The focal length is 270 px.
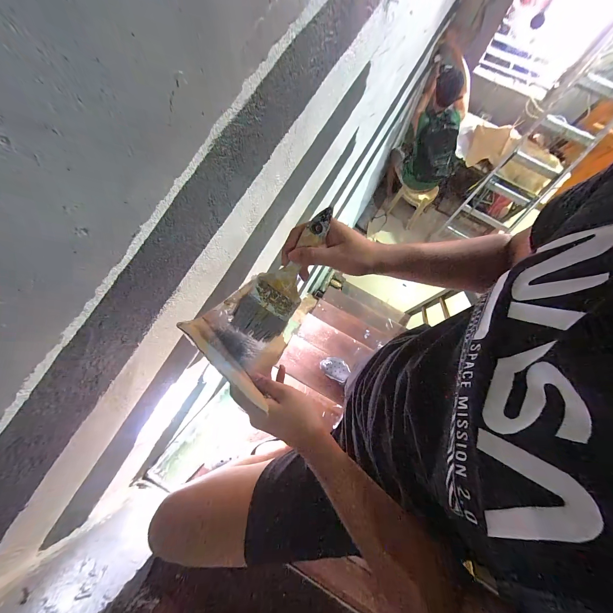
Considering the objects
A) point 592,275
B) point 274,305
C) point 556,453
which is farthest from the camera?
point 274,305

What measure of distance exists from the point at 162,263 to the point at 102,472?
54.9cm

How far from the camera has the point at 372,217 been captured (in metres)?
2.64

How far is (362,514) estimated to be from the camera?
0.34 m

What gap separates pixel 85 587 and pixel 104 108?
0.83 m

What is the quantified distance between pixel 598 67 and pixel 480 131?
2.110 ft

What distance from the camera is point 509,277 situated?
0.26m

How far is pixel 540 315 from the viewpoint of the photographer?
21.7 centimetres

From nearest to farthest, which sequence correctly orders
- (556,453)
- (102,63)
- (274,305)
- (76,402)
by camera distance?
1. (556,453)
2. (102,63)
3. (274,305)
4. (76,402)

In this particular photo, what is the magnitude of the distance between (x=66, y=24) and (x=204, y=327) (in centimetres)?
30.2

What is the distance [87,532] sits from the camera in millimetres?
635

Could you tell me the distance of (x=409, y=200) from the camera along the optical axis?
97.16 inches

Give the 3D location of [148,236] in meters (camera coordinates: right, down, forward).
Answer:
(-0.247, -0.110, 0.417)

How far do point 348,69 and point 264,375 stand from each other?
0.90 metres

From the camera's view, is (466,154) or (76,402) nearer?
(76,402)

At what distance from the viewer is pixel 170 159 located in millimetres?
323

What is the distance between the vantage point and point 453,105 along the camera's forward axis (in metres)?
1.78

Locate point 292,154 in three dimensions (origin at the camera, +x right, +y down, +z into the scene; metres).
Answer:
(-0.039, -0.411, 0.717)

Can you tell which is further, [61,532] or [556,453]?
[61,532]

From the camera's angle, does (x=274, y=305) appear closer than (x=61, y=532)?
Yes

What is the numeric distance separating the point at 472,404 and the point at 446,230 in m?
2.60

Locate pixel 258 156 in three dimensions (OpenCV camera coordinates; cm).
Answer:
(-10.6, -33.1, 58.6)

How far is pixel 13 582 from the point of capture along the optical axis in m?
0.48
